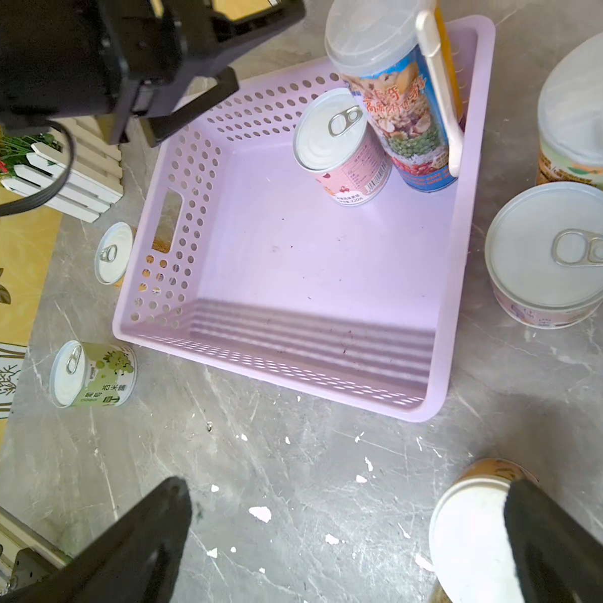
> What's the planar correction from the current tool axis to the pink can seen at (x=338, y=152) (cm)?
It's 0.3 cm left and 6.6 cm up.
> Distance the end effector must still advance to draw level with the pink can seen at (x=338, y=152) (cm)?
I'd say 25.2 cm.
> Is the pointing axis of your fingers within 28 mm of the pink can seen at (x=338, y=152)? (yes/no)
no
